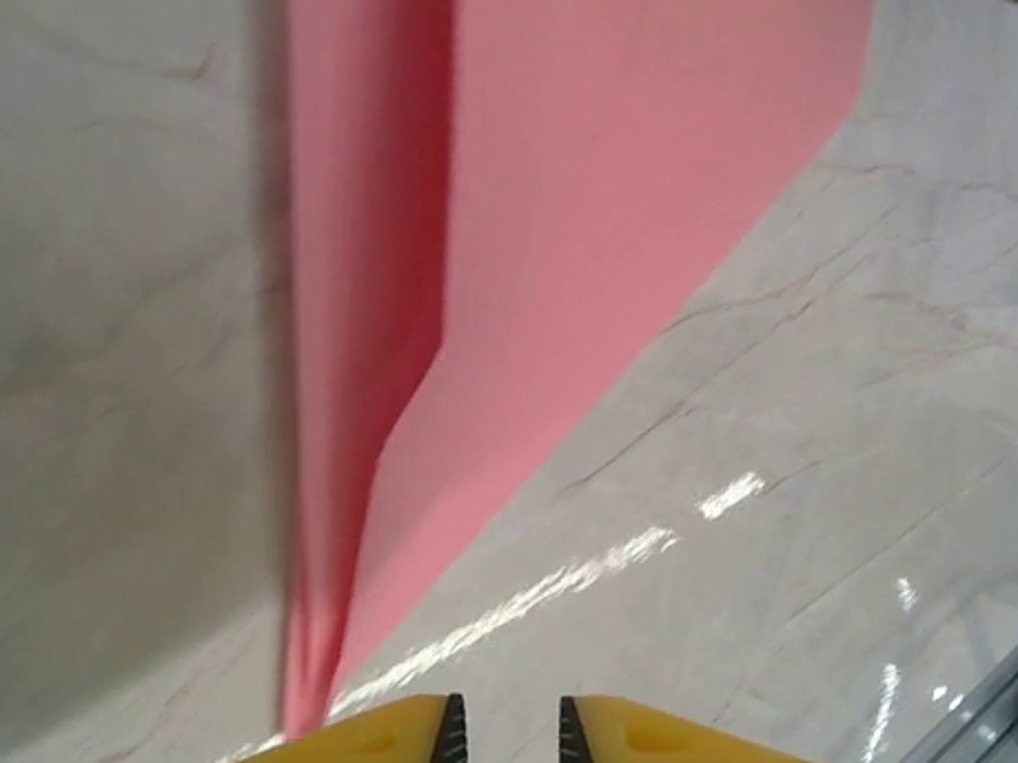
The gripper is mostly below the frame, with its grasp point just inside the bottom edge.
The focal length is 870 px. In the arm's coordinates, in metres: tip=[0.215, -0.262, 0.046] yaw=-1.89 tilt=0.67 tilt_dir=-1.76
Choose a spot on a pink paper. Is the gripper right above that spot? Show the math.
Pink paper: at (562, 160)
Spot straight below the gripper: (365, 607)
Gap right in the image ~ 0.031 m
Gap up in the image ~ 0.056 m
Image right, in the arm's axes = (cos(yaw), sin(yaw)) = (cos(-1.89), sin(-1.89)) = (-0.314, -0.949)
Image up, in the arm's axes = (-sin(yaw), cos(yaw)) = (0.949, -0.314)
Move = gap right * image right + gap up * image up = 0.031 * (-0.314, -0.949) + 0.056 * (0.949, -0.314) = (0.043, -0.047) m
Goal = tip + move = (0.215, -0.262) + (0.043, -0.047) = (0.258, -0.309) m
Distance to move = sqrt(0.043**2 + (-0.047)**2) = 0.064 m
Lined up (within 0.02 m)? 0.064 >= 0.02, so no
